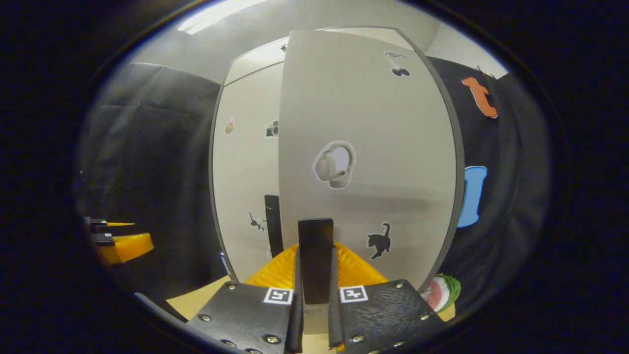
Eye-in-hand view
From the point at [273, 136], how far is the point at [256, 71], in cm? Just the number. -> 20.1
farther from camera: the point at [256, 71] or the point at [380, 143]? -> point at [256, 71]
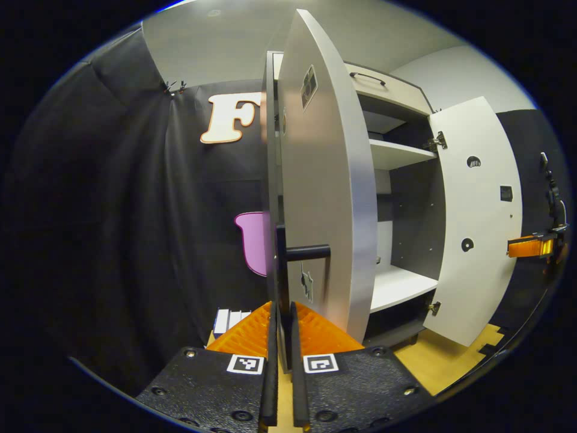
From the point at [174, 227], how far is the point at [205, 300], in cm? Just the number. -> 36.5
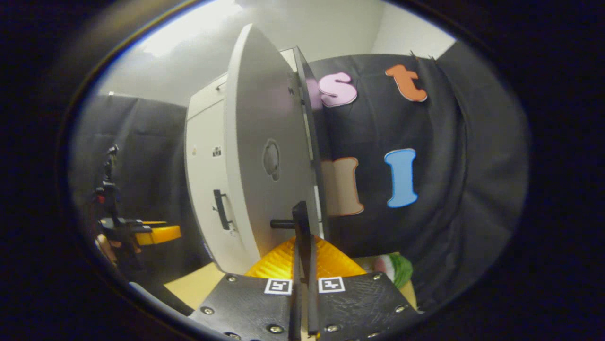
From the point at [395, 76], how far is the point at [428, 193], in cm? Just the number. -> 52.2
